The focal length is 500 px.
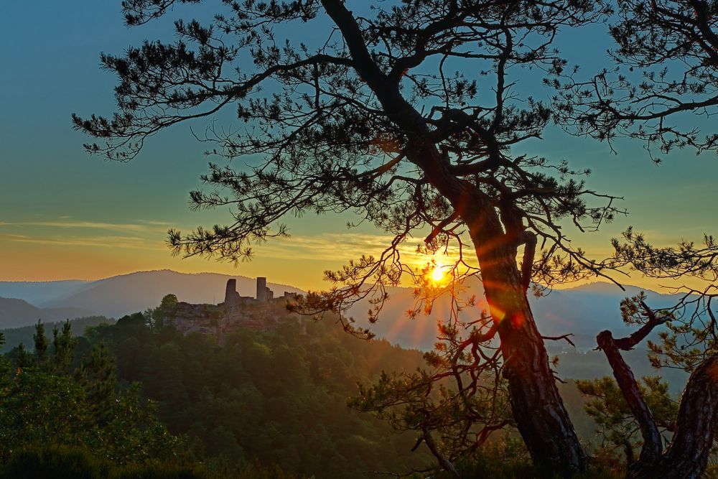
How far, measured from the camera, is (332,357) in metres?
50.3

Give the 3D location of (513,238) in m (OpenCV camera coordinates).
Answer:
(1.54, -0.01, 5.01)

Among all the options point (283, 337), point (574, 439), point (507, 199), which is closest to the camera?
point (574, 439)

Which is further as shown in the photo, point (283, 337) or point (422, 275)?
point (283, 337)

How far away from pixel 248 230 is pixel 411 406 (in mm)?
2458

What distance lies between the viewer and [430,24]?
5258 millimetres

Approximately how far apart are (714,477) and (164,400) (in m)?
39.8

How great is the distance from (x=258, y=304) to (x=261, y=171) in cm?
4607

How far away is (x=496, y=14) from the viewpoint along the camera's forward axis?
5.45 metres

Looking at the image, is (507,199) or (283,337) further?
(283,337)

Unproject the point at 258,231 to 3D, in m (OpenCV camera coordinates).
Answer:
(-1.04, -0.08, 5.24)

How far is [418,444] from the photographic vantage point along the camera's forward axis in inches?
194

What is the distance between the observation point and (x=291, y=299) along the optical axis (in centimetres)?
595

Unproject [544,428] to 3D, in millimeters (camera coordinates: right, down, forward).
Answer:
(1573, 1600, 4273)

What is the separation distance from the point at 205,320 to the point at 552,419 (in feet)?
153

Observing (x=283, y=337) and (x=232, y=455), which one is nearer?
(x=232, y=455)

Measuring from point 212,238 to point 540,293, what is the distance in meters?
3.94

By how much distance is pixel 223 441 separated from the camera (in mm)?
33125

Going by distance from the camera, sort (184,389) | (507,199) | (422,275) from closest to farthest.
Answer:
(507,199) → (422,275) → (184,389)

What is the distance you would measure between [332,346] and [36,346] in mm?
40701

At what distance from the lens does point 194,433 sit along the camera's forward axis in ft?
112

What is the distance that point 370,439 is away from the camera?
38.6 m

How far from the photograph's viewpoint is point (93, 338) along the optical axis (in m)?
45.9
